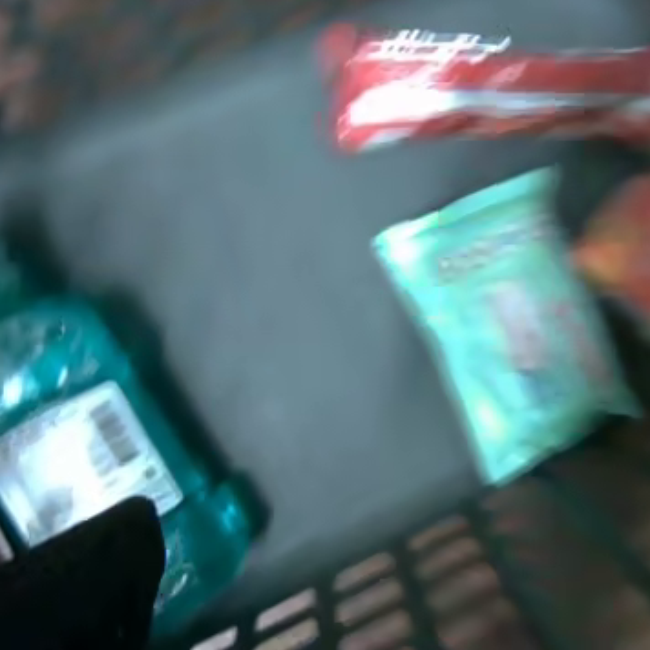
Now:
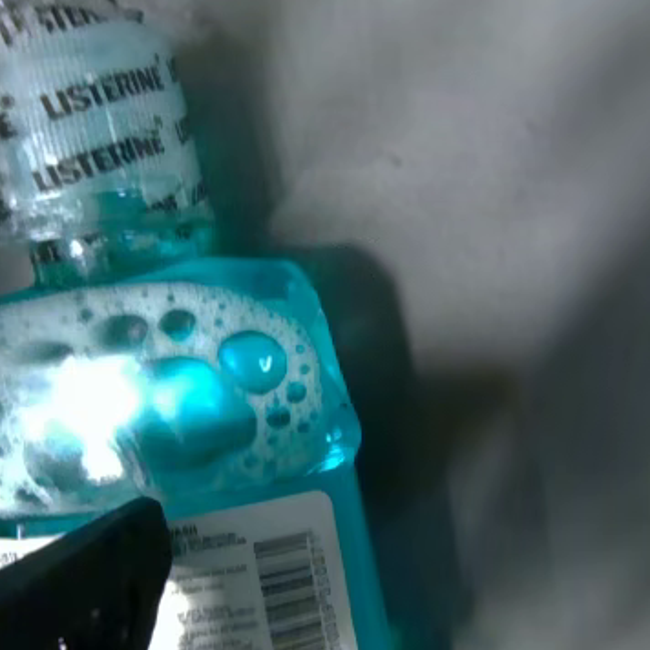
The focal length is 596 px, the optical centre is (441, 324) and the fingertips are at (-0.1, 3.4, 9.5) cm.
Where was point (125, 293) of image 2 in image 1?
[5, 328]
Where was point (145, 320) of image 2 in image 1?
[17, 336]
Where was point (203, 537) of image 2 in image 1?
[63, 415]
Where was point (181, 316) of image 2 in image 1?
[26, 325]
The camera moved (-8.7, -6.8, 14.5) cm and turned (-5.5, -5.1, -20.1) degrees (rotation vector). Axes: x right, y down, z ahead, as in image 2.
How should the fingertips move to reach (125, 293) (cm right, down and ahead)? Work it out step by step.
In image 1: (5, 328)
Lens distortion: small
Without the rotation = (5, 328) rotated by (5.5, 5.1, 20.1) degrees = (108, 138)
Shift in y = 138 - 293 = -155 px
Pixels from centre = 138 - 324 = -186 px
Depth = (focal length * move down - pixels from centre * move ahead) / shift = (596 * (-6.8) - (-186) * 14.5) / (-155) = (-4052.8 - (-2697)) / (-155) = -1355.8 / (-155) = 8.7 cm
Right of the camera = (x - centre x) * depth / focal length = (125 - 441) * 8.7 / 596 = -4.6 cm
Down from the camera = (y - centre y) * depth / focal length = (293 - 324) * 8.7 / 596 = -0.5 cm
From the fingertips = (right, down, depth) - fingertips = (-4.6, -0.5, 8.7) - (-0.1, 3.4, 9.5) = (-4.5, -3.9, -0.8) cm
Between the fingers? no
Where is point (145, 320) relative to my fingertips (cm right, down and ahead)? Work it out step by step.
In image 1: (17, 336)
Lens distortion: small
Without the rotation = (17, 336) rotated by (5.5, 5.1, 20.1) degrees = (116, 149)
Shift in y = 149 - 320 = -171 px
Pixels from centre = 149 - 324 = -175 px
Depth = (focal length * move down - pixels from centre * move ahead) / shift = (596 * (-6.8) - (-175) * 14.5) / (-171) = (-4052.8 - (-2537.5)) / (-171) = -1515.3 / (-171) = 8.9 cm
Right of the camera = (x - centre x) * depth / focal length = (145 - 441) * 8.9 / 596 = -4.4 cm
Down from the camera = (y - centre y) * depth / focal length = (320 - 324) * 8.9 / 596 = -0.1 cm
From the fingertips = (right, down, depth) - fingertips = (-4.4, -0.1, 8.9) - (-0.1, 3.4, 9.5) = (-4.3, -3.5, -0.6) cm
Between the fingers? no
